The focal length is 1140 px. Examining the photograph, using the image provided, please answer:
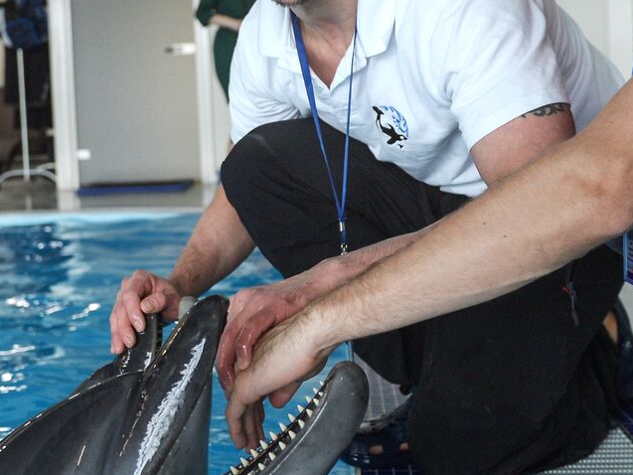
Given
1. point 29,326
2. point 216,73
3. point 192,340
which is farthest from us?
point 216,73

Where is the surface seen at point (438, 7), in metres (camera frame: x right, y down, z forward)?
(0.21, -0.40, 1.95)

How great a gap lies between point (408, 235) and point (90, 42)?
32.8 feet

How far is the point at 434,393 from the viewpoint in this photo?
206 centimetres

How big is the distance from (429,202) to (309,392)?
4.15 ft

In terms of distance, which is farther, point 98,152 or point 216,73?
point 98,152

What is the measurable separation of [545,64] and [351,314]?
0.66m

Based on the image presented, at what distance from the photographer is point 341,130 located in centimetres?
235

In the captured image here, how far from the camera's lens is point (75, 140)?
1145cm

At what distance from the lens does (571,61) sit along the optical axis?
2135mm

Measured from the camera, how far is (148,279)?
1825 millimetres

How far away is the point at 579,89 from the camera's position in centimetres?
214

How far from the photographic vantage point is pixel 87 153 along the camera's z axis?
11.5 m

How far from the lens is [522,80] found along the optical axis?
1.78 meters

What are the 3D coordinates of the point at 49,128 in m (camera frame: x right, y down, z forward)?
(-3.42, -1.40, 14.97)

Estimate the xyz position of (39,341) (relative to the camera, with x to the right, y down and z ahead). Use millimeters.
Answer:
(-1029, 388, 4333)

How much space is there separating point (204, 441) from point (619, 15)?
18.9ft

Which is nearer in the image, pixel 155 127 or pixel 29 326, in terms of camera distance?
pixel 29 326

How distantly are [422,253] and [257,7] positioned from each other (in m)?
1.22

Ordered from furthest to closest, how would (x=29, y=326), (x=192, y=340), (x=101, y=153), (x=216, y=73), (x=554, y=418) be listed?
(x=101, y=153), (x=216, y=73), (x=29, y=326), (x=554, y=418), (x=192, y=340)

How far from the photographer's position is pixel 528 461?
2095 millimetres

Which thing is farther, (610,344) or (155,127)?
(155,127)

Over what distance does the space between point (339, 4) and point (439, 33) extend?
317mm
